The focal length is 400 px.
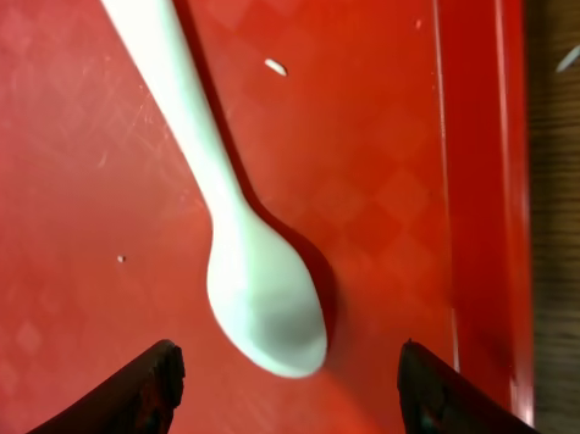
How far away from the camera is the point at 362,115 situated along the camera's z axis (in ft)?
0.36

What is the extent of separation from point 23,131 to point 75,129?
0.02 metres

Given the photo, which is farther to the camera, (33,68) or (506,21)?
(33,68)

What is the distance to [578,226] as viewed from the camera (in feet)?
0.33

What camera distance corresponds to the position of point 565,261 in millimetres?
103

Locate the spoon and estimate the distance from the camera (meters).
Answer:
(237, 260), 0.119 meters

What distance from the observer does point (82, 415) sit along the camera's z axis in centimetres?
5.9

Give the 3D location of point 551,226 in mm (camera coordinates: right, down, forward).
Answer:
(68, 2, 103)

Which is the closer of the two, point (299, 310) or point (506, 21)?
point (506, 21)

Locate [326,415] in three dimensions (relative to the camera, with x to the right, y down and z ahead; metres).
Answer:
(0.012, 0.064, 0.128)

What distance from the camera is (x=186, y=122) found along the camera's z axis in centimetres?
11.9

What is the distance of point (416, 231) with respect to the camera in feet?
0.36

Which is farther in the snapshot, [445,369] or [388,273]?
[388,273]

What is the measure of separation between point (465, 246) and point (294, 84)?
0.07m

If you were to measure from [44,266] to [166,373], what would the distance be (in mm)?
95

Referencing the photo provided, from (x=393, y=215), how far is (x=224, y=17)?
0.07m

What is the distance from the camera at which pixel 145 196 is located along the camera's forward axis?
13.3cm

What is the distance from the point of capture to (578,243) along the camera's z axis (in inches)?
4.00
